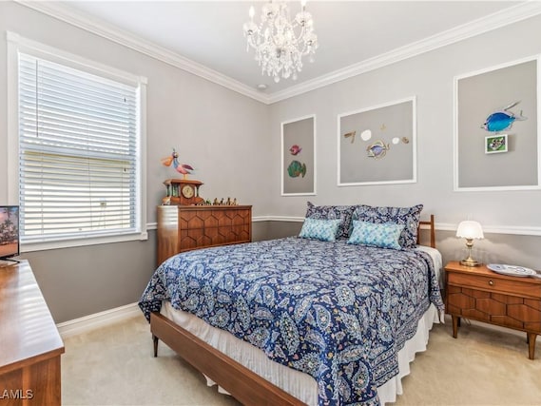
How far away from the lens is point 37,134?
2393 mm

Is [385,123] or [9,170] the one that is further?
[385,123]

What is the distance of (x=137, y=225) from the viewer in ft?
9.87

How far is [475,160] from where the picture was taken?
2.70 meters

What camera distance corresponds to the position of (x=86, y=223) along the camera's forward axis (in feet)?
8.78

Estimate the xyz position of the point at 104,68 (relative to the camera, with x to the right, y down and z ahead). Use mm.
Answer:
(-1632, -1314, 2739)

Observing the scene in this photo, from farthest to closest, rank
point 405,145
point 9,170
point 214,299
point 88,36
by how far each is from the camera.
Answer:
1. point 405,145
2. point 88,36
3. point 9,170
4. point 214,299

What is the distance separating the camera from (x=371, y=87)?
3.41 metres

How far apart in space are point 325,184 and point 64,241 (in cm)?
300

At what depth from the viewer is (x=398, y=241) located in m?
2.67

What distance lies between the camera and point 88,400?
1.69 meters

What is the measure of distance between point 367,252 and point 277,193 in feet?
7.50

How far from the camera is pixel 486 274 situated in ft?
7.47

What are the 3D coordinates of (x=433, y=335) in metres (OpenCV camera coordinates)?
(1.48, 1.20, 2.52)

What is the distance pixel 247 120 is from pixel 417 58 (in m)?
2.30

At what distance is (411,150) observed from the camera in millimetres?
3111

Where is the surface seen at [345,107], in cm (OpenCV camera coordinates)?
(98, -124, 363)

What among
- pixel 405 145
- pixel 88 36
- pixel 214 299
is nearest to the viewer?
pixel 214 299

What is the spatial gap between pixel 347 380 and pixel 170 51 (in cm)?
349

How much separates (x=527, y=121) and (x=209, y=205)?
3.13 metres

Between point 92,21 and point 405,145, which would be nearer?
point 92,21

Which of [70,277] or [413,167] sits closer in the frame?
[70,277]

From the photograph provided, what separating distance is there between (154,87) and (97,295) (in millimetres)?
2261
